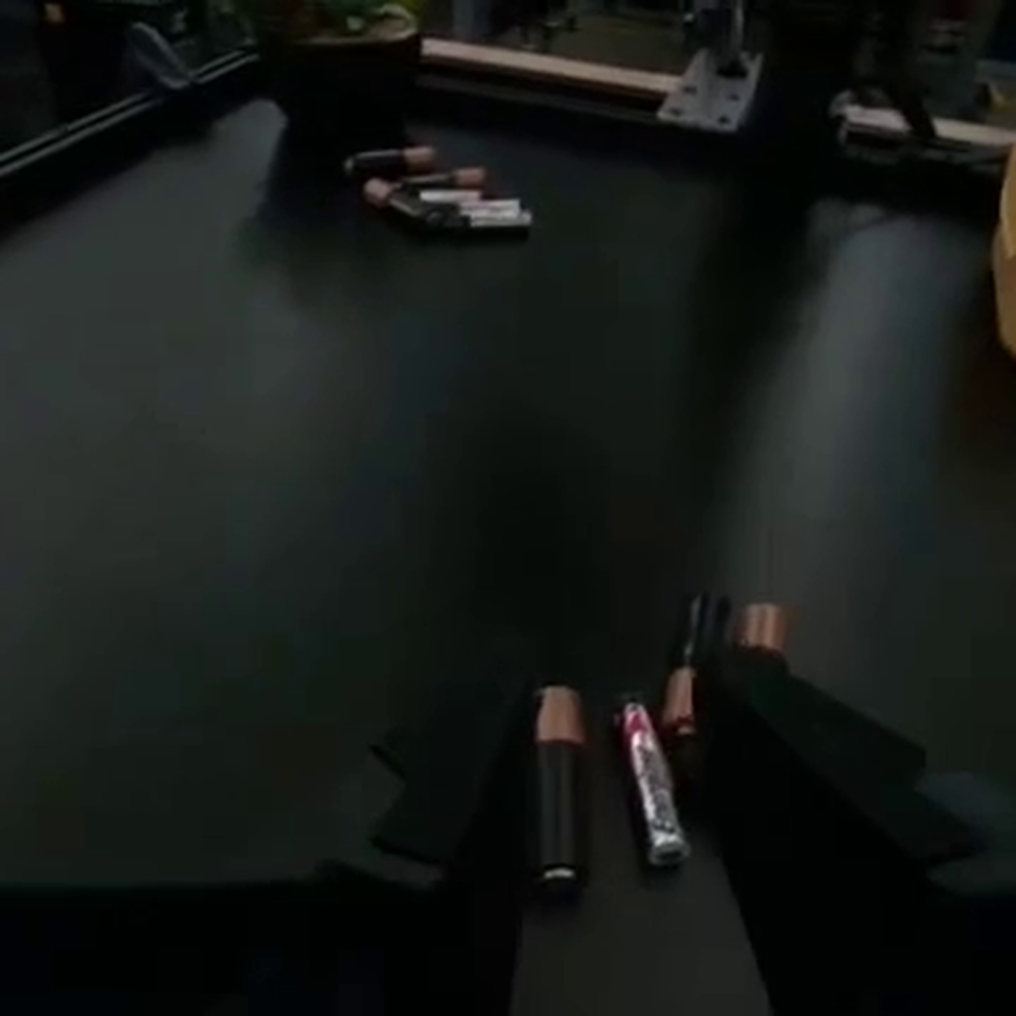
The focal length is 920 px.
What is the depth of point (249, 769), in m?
0.224
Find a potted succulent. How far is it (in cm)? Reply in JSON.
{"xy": [334, 43], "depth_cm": 50.2}
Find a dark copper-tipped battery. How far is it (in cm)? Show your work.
Pixel: (560, 833)
Opposite edges: (560, 687), (560, 896)
Size in pixels = 896 - 687 = 209 px
True size ~ 5.1 cm
Distance = focal length * true size / size in pixels = 920 * 5.1 / 209 = 22.4 cm
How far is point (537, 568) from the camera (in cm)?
28.4
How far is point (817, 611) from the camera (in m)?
0.278
